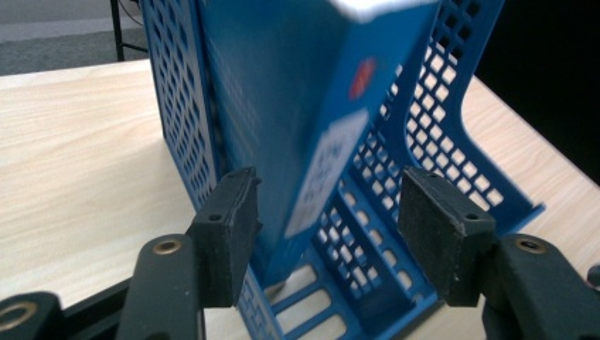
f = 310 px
Operator: Need depth of the surface at (367, 284) from the camera. (in centimetres) Format: JSON
Robot: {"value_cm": 23.4}
Operator: Estimate the true distance between the surface at (494, 99) and the surface at (146, 191). (in centimetres) Format: JSON
Robot: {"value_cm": 56.1}
Operator: In this picture, how far from the camera is the surface at (538, 64)? (in centimetres) Format: JSON
Robot: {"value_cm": 90.9}
